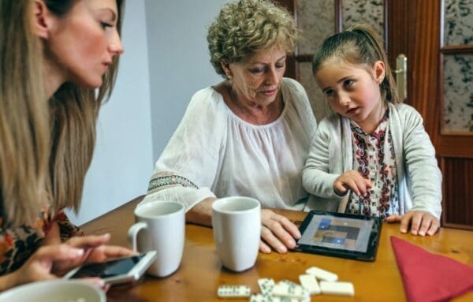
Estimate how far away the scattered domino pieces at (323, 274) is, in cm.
75.5
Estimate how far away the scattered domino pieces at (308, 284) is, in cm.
72.0
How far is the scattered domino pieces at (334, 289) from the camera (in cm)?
70.2
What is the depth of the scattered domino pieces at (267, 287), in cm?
71.1
